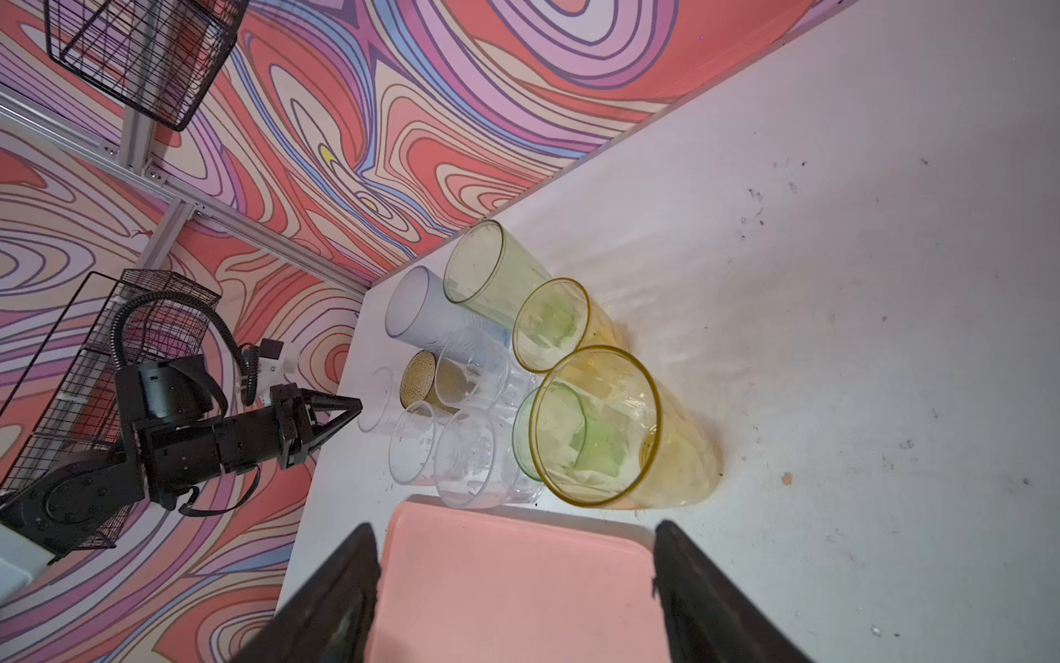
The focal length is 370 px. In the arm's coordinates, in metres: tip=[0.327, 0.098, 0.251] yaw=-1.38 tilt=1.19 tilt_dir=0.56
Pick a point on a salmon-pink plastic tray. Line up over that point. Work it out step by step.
Salmon-pink plastic tray: pixel (494, 588)
Where the gripper would land: (745, 568)
Error right in the image ≈ -0.228 m
Error up in the image ≈ -0.009 m
Image right, in the arm's axes = (cos(yaw), sin(yaw)) = (cos(-1.38), sin(-1.38)) = (0.190, -0.982)
Image up, in the arm's axes = (-sin(yaw), cos(yaw)) = (0.982, 0.190)
Move = error right × image right + error up × image up = -0.228 × (0.190, -0.982) + (-0.009) × (0.982, 0.190) = (-0.052, 0.222) m
Goal = tip + move = (0.327, 0.098) + (-0.052, 0.222) = (0.275, 0.320) m
Length of the move = √((-0.052)² + 0.222²) = 0.228 m
Lined up before moving (within 0.02 m)? 0.228 ≥ 0.02, so no
